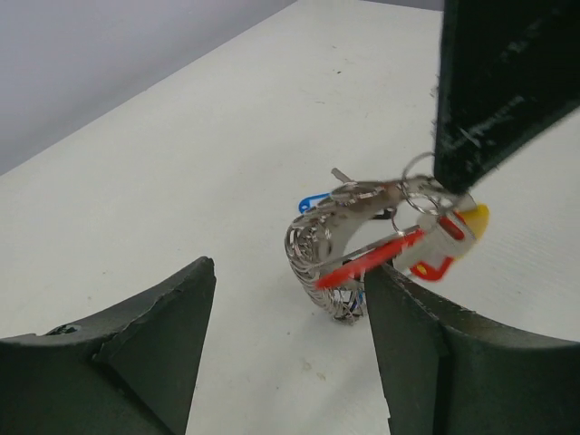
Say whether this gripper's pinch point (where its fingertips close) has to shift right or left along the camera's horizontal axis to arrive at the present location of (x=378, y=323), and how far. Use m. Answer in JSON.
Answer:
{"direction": "right", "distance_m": 0.031}

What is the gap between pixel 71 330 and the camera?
2.83 inches

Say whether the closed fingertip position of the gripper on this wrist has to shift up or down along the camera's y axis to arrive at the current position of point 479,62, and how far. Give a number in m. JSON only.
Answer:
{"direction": "up", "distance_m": 0.064}

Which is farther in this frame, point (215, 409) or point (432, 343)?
point (215, 409)

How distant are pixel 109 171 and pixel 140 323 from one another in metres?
0.428

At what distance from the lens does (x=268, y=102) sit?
19.01 inches

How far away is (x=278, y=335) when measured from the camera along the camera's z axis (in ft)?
0.889

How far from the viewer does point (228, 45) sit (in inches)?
24.67

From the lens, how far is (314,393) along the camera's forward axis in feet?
0.788

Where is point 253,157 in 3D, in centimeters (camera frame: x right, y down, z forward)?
(-4.3, -7.4, 41.4)

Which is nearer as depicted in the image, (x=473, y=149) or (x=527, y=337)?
(x=527, y=337)

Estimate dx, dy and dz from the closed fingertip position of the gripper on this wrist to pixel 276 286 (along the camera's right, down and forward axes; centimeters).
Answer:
(-1.1, 3.7, 14.9)

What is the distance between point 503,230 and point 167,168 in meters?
0.362

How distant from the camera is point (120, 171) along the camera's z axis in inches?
17.51

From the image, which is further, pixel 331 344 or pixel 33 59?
pixel 33 59

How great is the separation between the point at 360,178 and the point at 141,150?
0.290 m

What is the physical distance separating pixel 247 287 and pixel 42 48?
0.462 m

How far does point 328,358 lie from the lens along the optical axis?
0.831 ft

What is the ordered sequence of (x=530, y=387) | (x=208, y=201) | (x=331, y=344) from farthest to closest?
1. (x=208, y=201)
2. (x=331, y=344)
3. (x=530, y=387)

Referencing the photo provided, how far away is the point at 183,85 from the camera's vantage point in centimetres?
56.2

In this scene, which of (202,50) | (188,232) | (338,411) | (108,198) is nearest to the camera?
(338,411)

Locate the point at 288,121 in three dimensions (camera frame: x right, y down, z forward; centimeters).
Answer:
(-0.2, -12.4, 44.5)

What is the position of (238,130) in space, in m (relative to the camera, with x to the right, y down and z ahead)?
(-0.066, -0.116, 0.454)

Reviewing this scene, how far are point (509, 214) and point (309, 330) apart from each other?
19.7 cm

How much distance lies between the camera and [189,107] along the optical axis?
0.513 metres

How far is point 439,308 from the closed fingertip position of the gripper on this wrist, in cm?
7.0

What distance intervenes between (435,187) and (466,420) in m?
0.087
